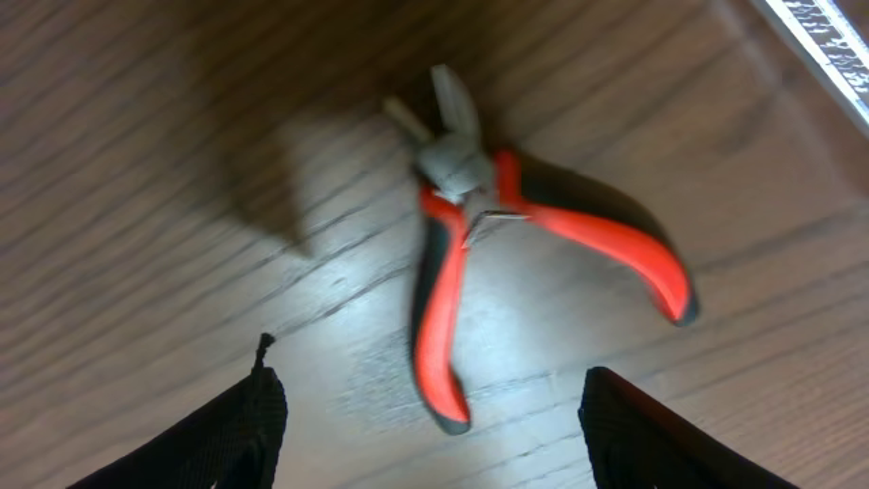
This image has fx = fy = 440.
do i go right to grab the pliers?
yep
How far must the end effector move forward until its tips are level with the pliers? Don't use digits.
five centimetres
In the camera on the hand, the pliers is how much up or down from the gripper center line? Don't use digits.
up by three centimetres
